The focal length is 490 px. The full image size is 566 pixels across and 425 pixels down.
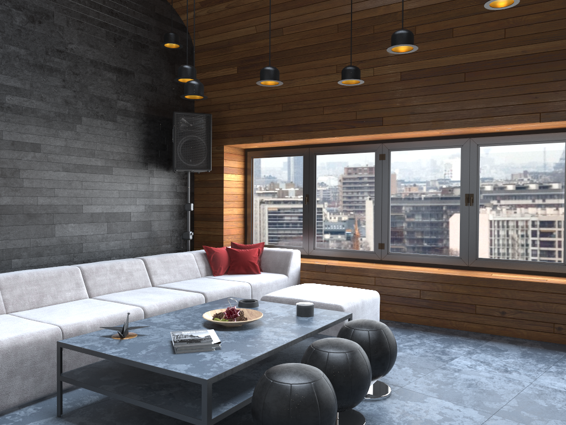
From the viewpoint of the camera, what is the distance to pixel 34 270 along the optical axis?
3822 mm

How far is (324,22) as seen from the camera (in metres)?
5.49

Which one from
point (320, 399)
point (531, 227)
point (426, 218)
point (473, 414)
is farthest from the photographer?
point (426, 218)

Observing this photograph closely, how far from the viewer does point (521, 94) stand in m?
4.46

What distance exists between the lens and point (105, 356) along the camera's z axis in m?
2.57

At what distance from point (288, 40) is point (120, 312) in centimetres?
374

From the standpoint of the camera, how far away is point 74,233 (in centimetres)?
505

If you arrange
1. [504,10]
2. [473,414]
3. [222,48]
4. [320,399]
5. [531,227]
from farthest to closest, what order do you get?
[222,48], [531,227], [504,10], [473,414], [320,399]

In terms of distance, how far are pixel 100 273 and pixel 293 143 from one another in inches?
110

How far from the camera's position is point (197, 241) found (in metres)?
6.54

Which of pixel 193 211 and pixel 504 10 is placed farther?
pixel 193 211

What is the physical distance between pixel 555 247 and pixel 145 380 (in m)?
4.00

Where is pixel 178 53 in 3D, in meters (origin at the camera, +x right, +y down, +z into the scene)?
(-1.33, -2.02, 6.28)

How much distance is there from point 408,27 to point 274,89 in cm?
168

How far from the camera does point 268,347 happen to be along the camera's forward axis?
2696 millimetres

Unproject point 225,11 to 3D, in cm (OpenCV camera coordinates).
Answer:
(-70, -243, 598)

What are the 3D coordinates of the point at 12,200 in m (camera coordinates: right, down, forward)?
(-2.48, -0.10, 4.50)

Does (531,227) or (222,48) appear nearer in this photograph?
(531,227)

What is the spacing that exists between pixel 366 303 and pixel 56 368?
240 cm

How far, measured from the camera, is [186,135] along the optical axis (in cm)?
581

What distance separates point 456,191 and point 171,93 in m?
3.62

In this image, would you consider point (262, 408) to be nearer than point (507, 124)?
Yes

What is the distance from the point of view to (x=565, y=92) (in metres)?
4.27
